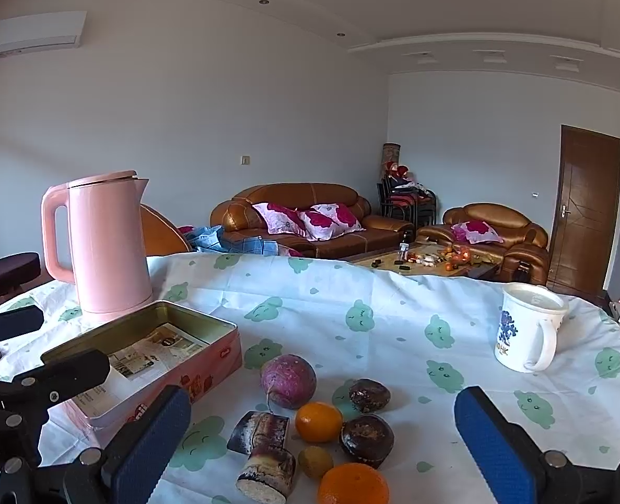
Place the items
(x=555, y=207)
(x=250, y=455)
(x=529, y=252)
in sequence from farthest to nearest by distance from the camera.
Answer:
(x=555, y=207) → (x=529, y=252) → (x=250, y=455)

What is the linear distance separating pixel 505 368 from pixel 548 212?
4.07m

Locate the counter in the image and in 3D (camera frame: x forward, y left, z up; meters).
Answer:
(422, 301), at (0.468, -0.173, -0.074)

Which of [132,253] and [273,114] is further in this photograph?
[273,114]

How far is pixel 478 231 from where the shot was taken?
3.18 m

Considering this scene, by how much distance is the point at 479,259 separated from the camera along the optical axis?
88.67 inches

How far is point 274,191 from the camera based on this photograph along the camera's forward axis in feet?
10.20

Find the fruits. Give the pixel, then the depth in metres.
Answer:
(317, 432), 0.225 metres

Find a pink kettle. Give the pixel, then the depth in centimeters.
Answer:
(106, 244), 42.2 centimeters

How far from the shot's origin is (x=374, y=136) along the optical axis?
14.649ft

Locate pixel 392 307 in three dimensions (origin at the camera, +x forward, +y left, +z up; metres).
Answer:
(0.474, -0.126, -0.084)

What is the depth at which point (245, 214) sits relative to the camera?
2.72m

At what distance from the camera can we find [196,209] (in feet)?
9.10

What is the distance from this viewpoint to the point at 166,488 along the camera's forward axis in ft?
0.56

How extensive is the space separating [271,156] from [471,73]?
310.2 cm

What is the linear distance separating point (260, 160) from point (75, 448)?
10.587ft

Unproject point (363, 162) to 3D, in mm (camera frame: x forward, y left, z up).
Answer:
(4387, -746, 1281)

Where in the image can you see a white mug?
[529, 328]

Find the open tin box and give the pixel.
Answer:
(150, 348)

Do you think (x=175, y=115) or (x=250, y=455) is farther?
(x=175, y=115)

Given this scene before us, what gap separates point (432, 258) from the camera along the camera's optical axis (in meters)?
2.08

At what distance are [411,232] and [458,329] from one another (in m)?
3.44
